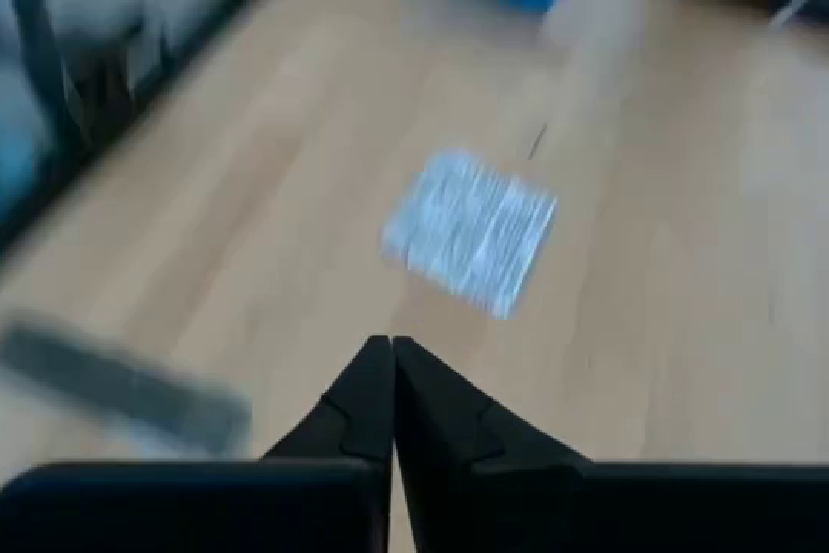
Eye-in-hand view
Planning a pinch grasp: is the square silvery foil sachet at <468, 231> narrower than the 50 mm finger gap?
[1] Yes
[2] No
[2]
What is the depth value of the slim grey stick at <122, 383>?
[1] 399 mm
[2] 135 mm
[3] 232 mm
[3]
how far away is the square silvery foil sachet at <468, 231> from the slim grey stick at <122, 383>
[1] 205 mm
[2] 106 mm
[1]
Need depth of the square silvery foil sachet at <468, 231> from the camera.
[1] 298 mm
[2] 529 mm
[1]
